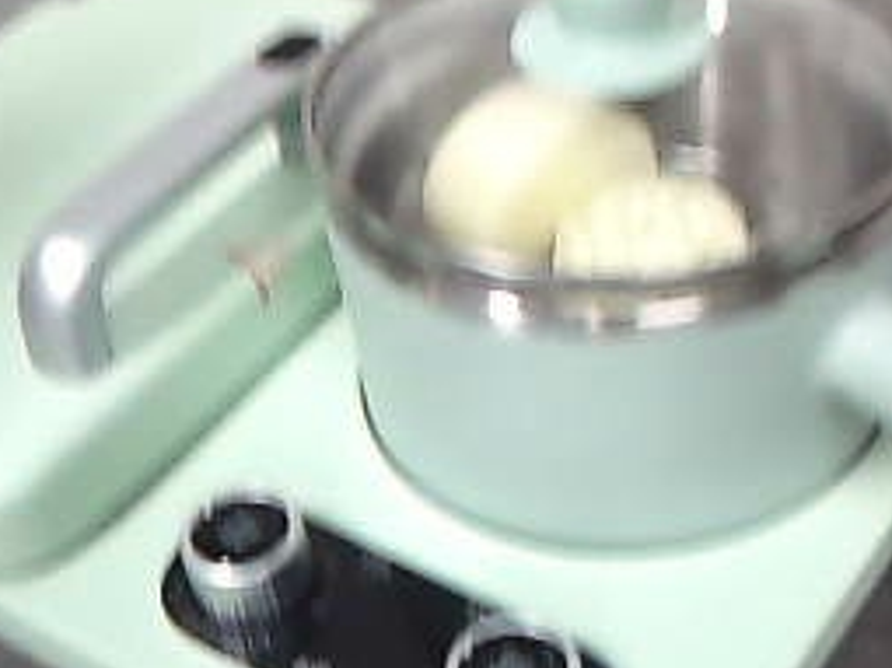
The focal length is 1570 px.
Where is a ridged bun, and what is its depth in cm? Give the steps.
Position in the image: (659, 229)
Edges: (557, 227), (746, 227)
Apparent size = 746 - 557 = 189 px
True size ≈ 4.8 cm
Distance from the camera = focal length × true size / apparent size = 1570 × 4.8 / 189 = 39.9 cm
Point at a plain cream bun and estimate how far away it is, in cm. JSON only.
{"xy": [533, 166], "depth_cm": 41.3}
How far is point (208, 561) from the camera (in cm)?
40.6
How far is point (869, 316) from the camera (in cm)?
37.4
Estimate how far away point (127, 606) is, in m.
0.42
